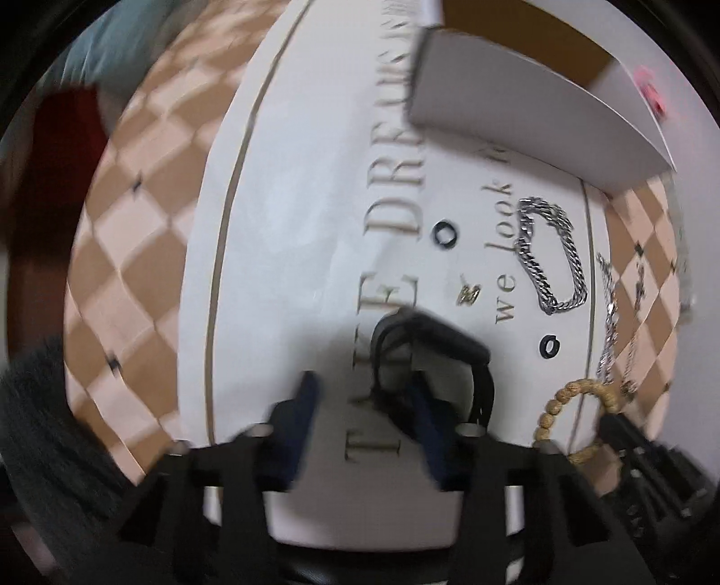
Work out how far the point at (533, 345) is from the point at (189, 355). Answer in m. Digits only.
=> 0.169
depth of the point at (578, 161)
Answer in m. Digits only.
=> 0.127
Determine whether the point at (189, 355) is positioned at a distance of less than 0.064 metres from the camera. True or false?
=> false
